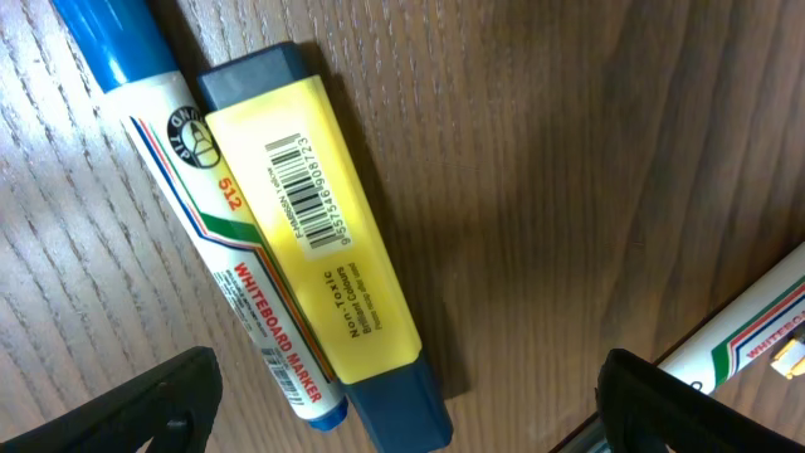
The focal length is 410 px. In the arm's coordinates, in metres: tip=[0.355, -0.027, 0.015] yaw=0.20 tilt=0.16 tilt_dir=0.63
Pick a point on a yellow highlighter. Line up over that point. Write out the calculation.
Yellow highlighter: pixel (272, 123)
Where the gripper would land: (395, 339)
Offset right in the image ≈ -0.025 m
Offset up in the image ≈ 0.055 m
Image right, in the arm's axes = (cos(yaw), sin(yaw)) = (cos(0.20), sin(0.20)) = (0.980, 0.199)
Image up, in the arm's axes = (-sin(yaw), cos(yaw)) = (-0.199, 0.980)
Move = offset right × image right + offset up × image up = -0.025 × (0.980, 0.199) + 0.055 × (-0.199, 0.980) = (-0.035, 0.049) m
Goal = tip + move = (0.355, -0.027) + (-0.035, 0.049) = (0.320, 0.022) m
Length of the move = √((-0.035)² + 0.049²) = 0.060 m
Lined up before the move (within 0.02 m)? 0.060 ≥ 0.02, so no
